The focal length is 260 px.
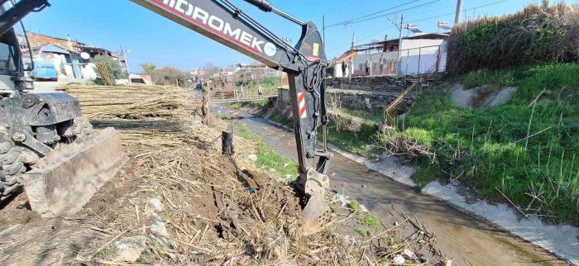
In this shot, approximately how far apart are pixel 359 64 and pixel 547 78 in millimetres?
20820

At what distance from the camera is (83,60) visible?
30.3m

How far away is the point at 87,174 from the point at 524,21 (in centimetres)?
1397

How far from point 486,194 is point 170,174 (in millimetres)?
6652

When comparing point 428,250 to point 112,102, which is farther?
point 112,102

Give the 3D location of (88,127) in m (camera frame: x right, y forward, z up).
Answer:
(-3.45, 4.44, 0.09)

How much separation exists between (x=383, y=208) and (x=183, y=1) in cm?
558

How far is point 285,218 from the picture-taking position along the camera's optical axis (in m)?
3.85

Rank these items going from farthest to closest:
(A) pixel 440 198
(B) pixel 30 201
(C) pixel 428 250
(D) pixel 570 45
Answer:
(D) pixel 570 45, (A) pixel 440 198, (C) pixel 428 250, (B) pixel 30 201

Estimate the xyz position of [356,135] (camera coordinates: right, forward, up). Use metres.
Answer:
(2.79, 10.72, -0.09)

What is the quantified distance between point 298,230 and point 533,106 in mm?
7440

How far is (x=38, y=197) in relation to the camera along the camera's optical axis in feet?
8.64

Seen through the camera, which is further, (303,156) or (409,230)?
(409,230)

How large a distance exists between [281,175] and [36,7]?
553 centimetres

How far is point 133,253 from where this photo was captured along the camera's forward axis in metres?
2.35

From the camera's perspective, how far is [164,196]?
356cm

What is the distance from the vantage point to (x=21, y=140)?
9.99ft

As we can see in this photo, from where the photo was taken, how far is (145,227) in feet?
9.02

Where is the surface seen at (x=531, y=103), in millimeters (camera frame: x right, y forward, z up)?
(7017, 7508, 852)

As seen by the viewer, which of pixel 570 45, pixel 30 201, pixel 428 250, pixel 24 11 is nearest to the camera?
pixel 30 201

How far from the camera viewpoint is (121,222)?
9.03ft

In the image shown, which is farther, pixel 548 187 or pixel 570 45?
pixel 570 45

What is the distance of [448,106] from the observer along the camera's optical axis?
34.2 feet
